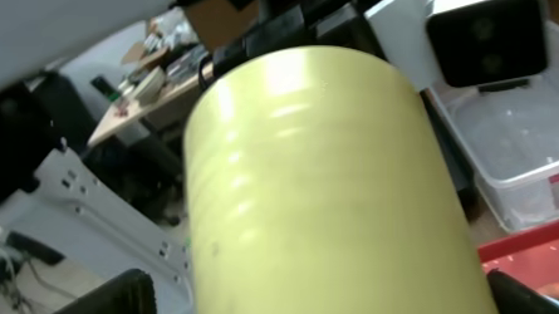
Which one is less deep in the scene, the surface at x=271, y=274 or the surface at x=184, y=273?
surface at x=271, y=274
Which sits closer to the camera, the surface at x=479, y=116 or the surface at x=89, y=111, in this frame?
surface at x=479, y=116
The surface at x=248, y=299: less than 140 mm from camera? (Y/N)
Y.
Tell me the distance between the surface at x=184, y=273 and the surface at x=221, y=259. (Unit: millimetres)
329
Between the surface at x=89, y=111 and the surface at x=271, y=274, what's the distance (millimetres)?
2813
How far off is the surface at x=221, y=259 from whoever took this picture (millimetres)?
82
